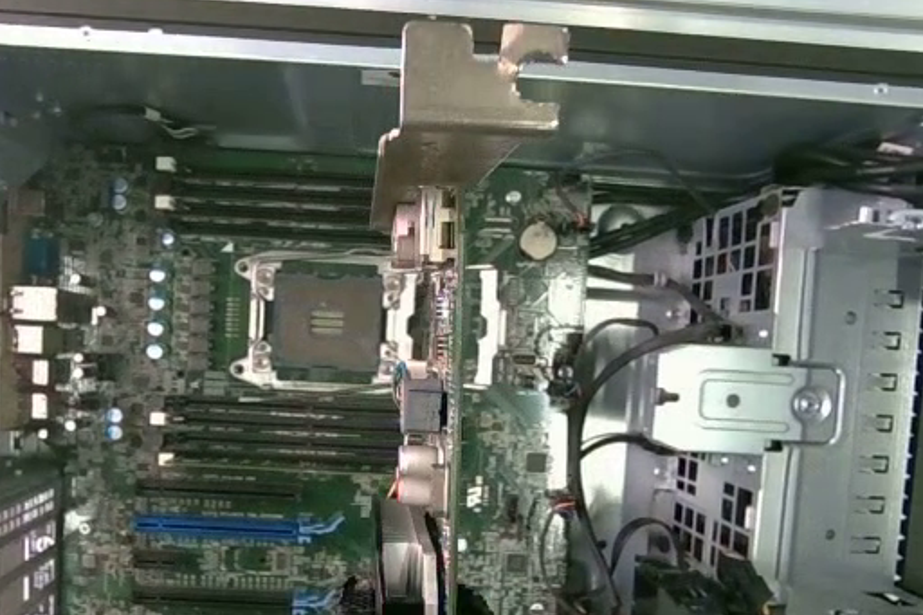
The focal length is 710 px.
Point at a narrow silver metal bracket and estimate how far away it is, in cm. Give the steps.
Pixel: (729, 397)
Endpoints: (658, 396), (840, 405)
Apparent span = sqrt((840 - 658)^2 + (405 - 396)^2) = 182 px
Actual span: about 8.5 cm
Distance from the camera = focal length * actual span / apparent span = 710 * 8.5 / 182 = 33.2 cm
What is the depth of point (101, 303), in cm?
38.8
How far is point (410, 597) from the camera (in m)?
0.13
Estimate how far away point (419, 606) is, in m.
0.13
